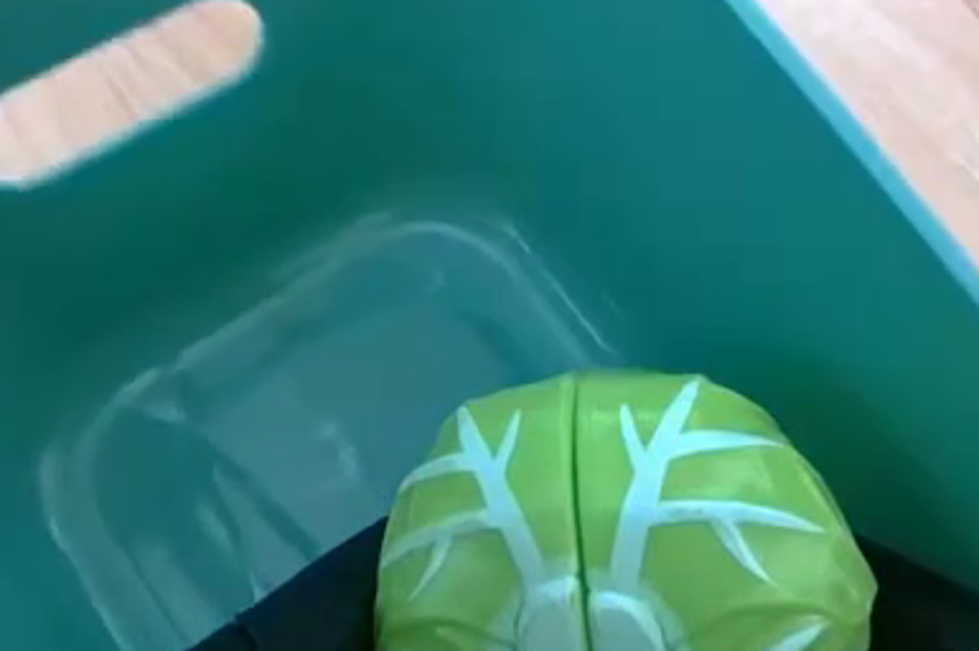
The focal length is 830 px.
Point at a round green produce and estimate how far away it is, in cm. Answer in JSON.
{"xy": [626, 596], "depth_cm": 7.5}
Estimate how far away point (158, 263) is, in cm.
11.3
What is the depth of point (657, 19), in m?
0.085
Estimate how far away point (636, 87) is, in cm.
9.3
